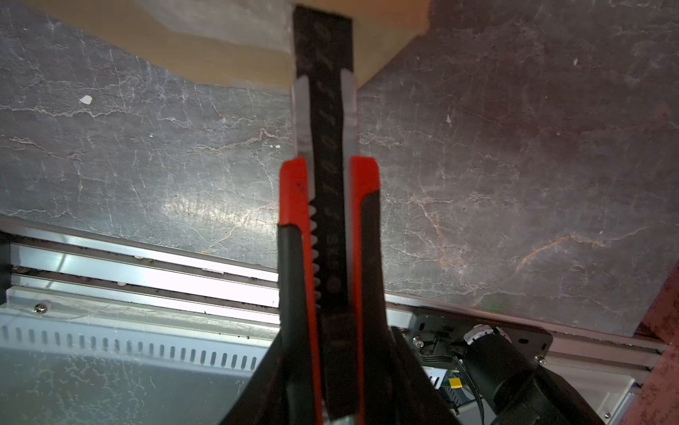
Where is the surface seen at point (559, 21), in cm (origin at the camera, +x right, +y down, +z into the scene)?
(21.5, -16.6, 22.8)

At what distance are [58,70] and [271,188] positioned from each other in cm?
18.7

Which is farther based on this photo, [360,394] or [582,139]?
[582,139]

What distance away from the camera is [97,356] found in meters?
0.253

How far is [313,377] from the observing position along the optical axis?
0.063 meters

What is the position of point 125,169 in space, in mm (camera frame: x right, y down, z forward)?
(-190, -31, 216)

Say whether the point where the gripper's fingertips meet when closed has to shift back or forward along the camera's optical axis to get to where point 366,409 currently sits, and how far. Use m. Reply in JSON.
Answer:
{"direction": "back", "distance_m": 0.029}

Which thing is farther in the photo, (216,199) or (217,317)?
(217,317)

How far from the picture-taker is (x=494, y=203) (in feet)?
0.878

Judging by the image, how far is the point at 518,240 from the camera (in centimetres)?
28.3

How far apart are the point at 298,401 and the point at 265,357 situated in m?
0.014

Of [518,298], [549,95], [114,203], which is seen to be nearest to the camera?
[114,203]

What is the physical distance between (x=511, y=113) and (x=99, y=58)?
1.233 feet

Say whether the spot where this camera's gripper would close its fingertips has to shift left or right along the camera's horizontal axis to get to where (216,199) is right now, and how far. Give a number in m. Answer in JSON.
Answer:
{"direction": "left", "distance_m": 0.114}

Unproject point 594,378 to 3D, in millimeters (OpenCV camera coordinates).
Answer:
(384, 238, 353)

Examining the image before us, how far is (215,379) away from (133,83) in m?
0.295

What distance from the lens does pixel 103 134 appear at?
207 millimetres

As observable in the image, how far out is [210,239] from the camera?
24.0cm

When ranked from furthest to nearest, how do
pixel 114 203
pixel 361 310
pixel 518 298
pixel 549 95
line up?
pixel 518 298
pixel 549 95
pixel 114 203
pixel 361 310

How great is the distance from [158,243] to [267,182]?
0.121m

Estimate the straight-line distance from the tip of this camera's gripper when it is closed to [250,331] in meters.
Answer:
0.213

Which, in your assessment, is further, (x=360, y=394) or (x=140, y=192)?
(x=140, y=192)

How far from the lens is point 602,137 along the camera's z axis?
263 millimetres

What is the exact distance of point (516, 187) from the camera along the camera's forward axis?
266 millimetres

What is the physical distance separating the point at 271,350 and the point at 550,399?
0.242 metres

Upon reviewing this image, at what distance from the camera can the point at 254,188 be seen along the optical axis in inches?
9.19

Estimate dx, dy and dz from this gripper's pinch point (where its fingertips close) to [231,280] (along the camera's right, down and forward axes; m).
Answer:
(-0.110, 0.024, 0.161)
